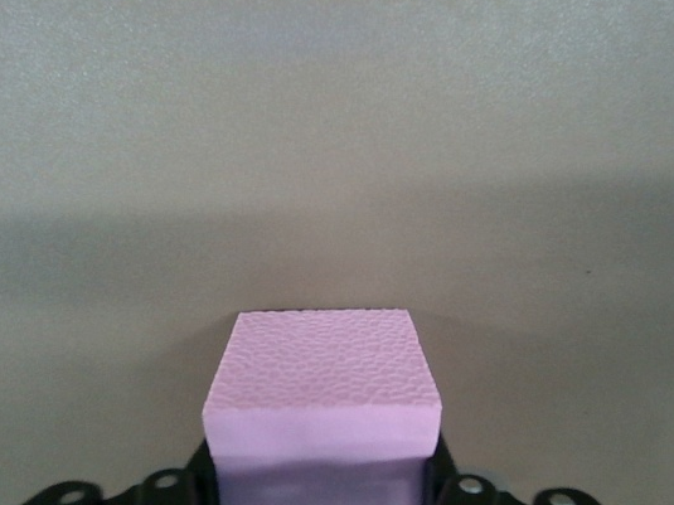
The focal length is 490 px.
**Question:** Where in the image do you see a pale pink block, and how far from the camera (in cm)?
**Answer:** (320, 427), 11 centimeters

